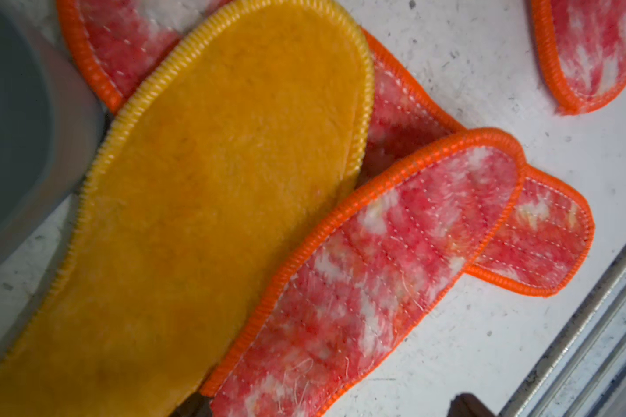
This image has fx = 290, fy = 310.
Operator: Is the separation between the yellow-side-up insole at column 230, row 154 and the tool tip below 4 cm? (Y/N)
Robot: N
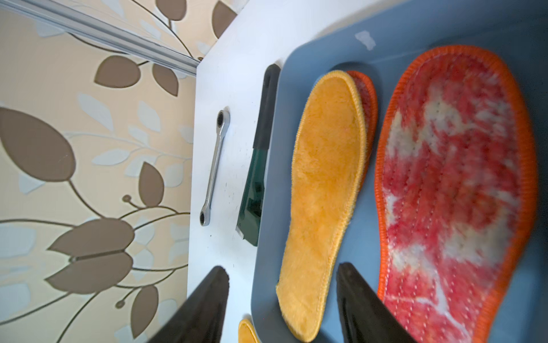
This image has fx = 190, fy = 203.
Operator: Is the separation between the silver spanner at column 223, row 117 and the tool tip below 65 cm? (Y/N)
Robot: Y
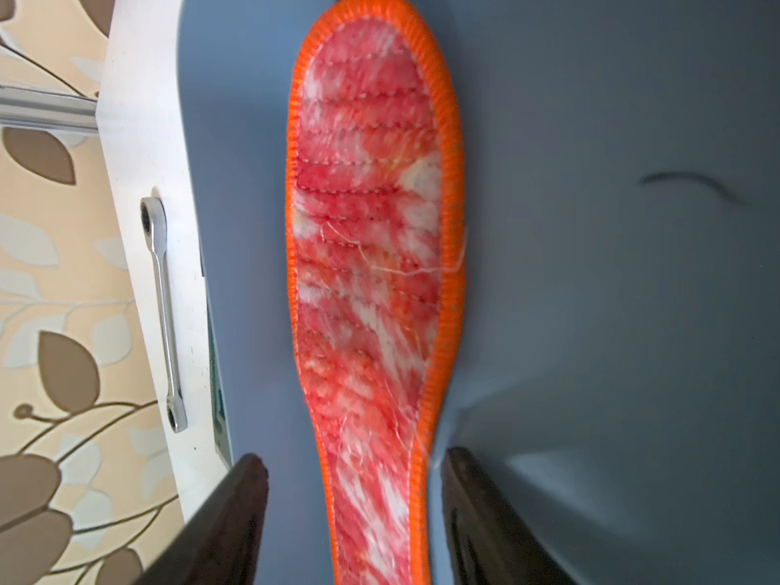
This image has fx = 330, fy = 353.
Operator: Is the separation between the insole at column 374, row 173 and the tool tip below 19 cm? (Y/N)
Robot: Y
